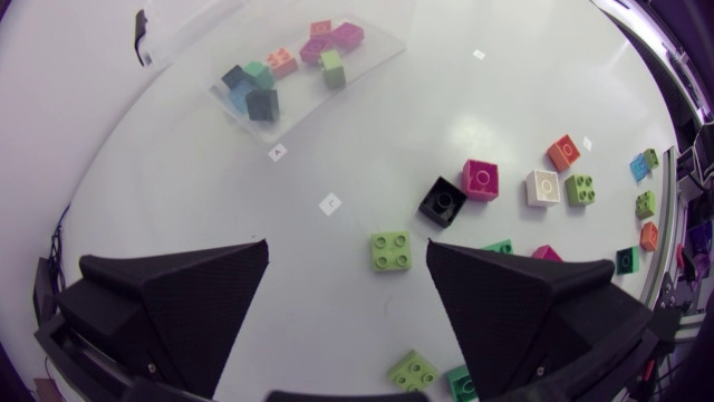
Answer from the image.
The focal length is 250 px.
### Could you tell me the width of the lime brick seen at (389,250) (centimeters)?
It measures about 3.1 centimeters.

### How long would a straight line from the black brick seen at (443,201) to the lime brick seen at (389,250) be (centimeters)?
That's roughly 6.4 centimeters.

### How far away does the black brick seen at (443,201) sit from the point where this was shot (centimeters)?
About 21.0 centimeters.

